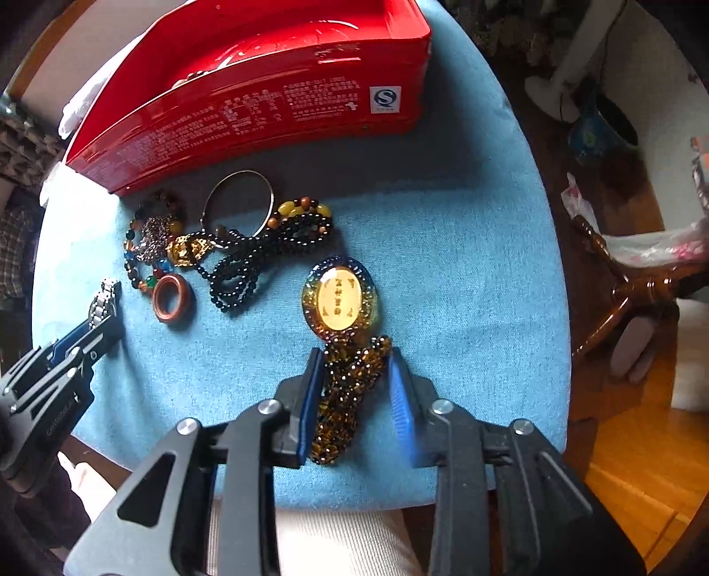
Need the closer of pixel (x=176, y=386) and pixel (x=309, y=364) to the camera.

pixel (x=309, y=364)

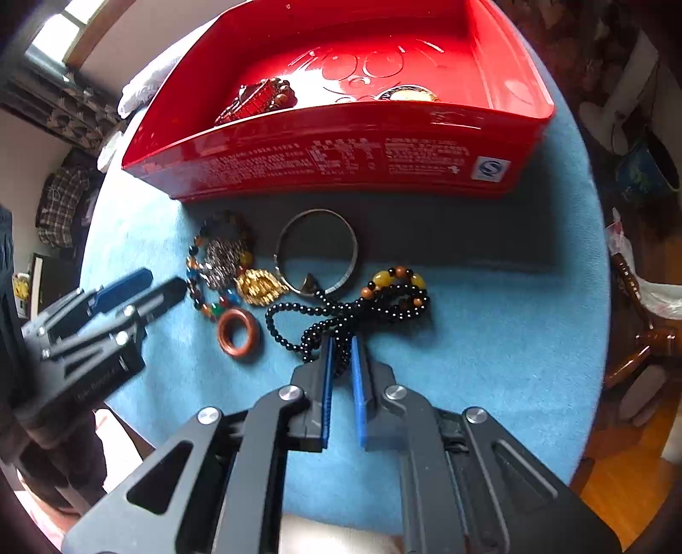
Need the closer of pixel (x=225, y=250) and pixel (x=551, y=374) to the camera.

pixel (x=551, y=374)

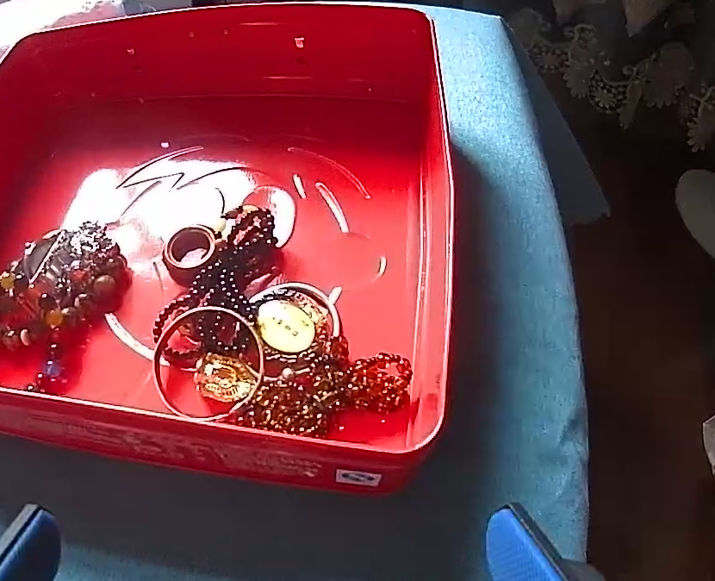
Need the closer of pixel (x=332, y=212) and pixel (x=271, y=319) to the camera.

pixel (x=271, y=319)

